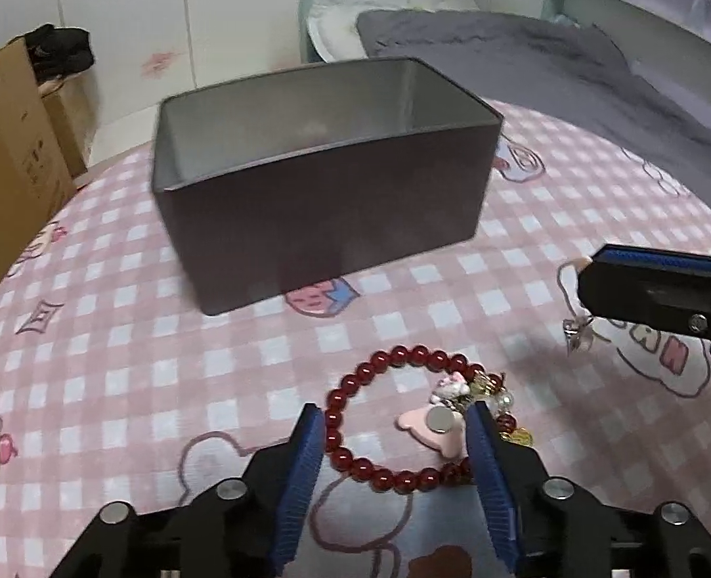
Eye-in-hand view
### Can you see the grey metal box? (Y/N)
Y

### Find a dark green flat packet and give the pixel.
I can't tell, because I don't see any dark green flat packet.

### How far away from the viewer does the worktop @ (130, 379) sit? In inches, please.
about 5.9 in

